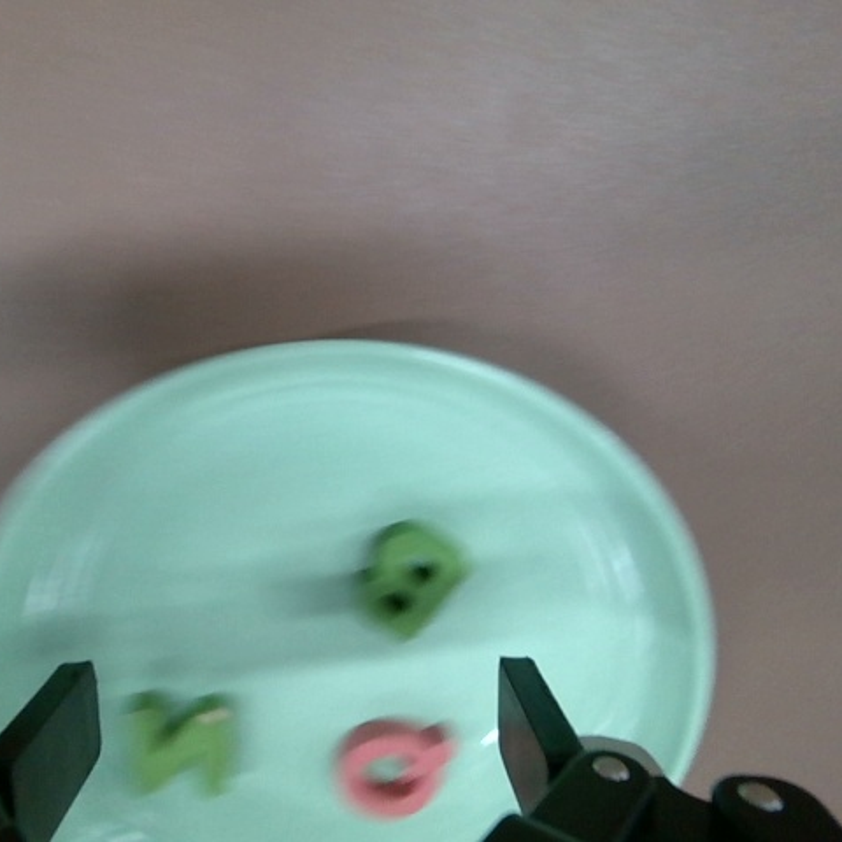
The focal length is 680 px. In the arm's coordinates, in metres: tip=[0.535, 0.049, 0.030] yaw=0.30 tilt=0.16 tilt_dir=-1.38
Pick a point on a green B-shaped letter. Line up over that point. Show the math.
Green B-shaped letter: at (409, 576)
Where the gripper would land: (305, 602)
Error right in the image ≈ 0.029 m
Error up in the image ≈ 0.011 m
Image right, in the arm's axes = (cos(yaw), sin(yaw)) = (cos(0.30), sin(0.30)) = (0.955, 0.296)
Image up, in the arm's axes = (-sin(yaw), cos(yaw)) = (-0.296, 0.955)
Move = error right · image right + error up · image up = 0.029 · (0.955, 0.296) + 0.011 · (-0.296, 0.955) = (0.024, 0.019) m
Goal = tip + move = (0.535, 0.049) + (0.024, 0.019) = (0.559, 0.068) m
Length of the move = √(0.024² + 0.019²) = 0.031 m
Lined up already (within 0.02 m)? 0.031 ≥ 0.02, so no
